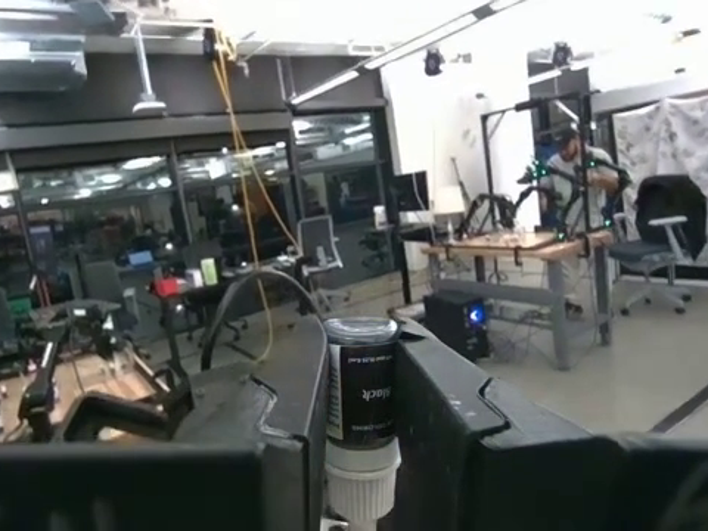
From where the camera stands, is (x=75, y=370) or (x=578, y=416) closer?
(x=75, y=370)

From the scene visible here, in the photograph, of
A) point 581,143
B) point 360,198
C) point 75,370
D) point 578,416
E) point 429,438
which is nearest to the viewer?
point 429,438

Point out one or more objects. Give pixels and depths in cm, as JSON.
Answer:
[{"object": "black-labelled bottle", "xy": [362, 406], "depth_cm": 9.5}]

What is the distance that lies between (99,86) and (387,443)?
456.9 cm

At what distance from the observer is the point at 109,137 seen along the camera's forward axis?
391.2 centimetres

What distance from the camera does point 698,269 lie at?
4.229 meters

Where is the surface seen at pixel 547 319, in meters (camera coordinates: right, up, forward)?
(1.400, -0.391, 3.590)

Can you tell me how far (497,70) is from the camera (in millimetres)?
4984

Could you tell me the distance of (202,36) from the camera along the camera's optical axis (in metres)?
4.015

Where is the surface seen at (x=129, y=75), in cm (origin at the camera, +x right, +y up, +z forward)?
(-193.6, 163.0, 397.1)

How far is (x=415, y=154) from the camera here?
5.238 metres

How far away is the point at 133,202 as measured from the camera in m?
4.124

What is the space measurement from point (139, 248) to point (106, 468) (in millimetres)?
4537

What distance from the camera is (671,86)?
4435 mm

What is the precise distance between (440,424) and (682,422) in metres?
3.055

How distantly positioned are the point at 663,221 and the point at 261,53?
375.2 centimetres

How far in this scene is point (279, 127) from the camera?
16.035ft
